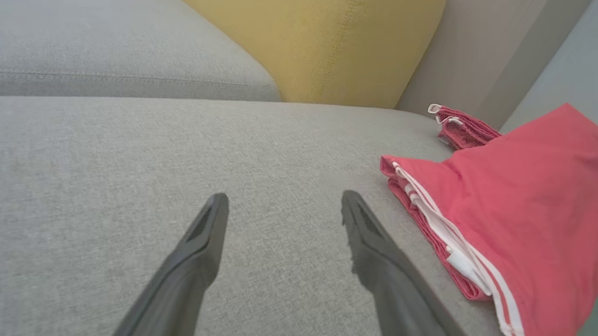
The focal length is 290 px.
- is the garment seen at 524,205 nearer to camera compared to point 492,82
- Yes.
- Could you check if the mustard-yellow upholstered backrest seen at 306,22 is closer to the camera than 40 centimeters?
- No.
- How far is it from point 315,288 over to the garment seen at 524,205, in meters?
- Approximately 0.192 meters.
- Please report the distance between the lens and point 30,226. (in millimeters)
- Approximately 138 millimeters.
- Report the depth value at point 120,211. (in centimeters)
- Approximately 16.3 centimeters.
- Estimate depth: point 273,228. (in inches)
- Approximately 7.5 inches.
